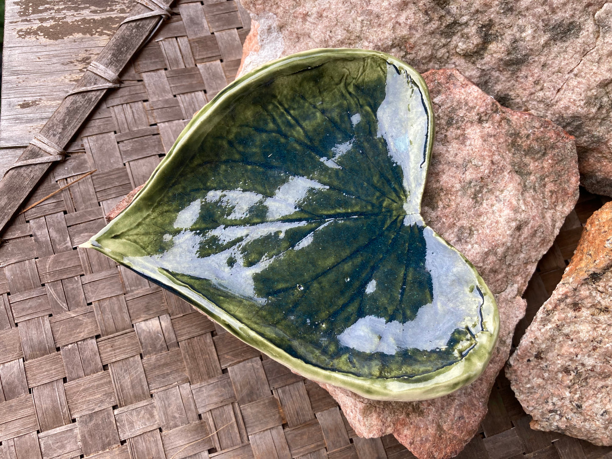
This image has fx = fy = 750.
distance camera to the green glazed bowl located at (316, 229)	35.2 cm.
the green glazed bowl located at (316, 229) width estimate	17.5 cm.
